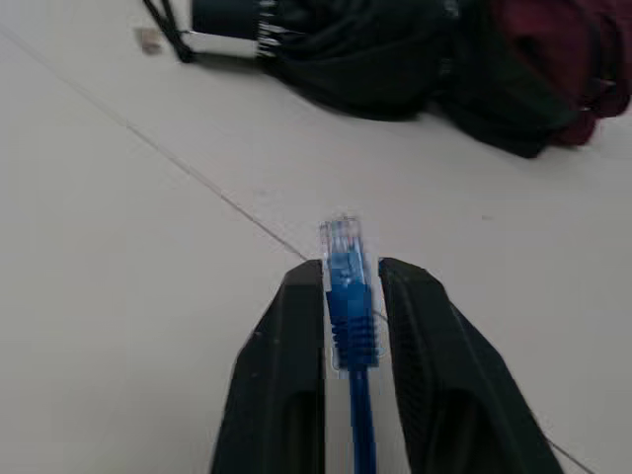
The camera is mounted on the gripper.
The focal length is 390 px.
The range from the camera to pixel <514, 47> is twenty-two centimetres.
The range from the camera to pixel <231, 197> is eighteen centimetres.
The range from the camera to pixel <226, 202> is eighteen centimetres.
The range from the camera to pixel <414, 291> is eight centimetres.
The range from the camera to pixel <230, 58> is twenty-five centimetres.
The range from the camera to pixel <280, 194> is nineteen centimetres.
